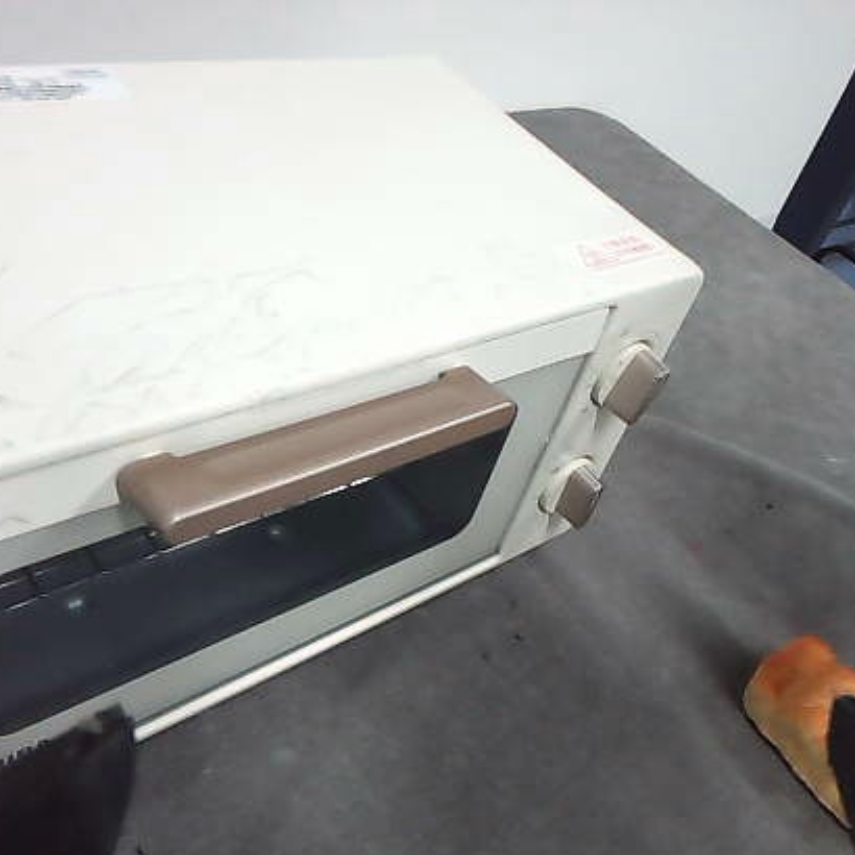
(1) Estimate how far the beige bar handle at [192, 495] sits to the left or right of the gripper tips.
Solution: 3.2 inches to the left.
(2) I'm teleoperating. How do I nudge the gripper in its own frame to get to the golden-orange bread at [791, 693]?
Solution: 6.2 inches to the right, 7.7 inches down and 12.8 inches forward.
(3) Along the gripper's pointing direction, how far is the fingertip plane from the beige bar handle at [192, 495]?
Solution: Approx. 5.4 inches.
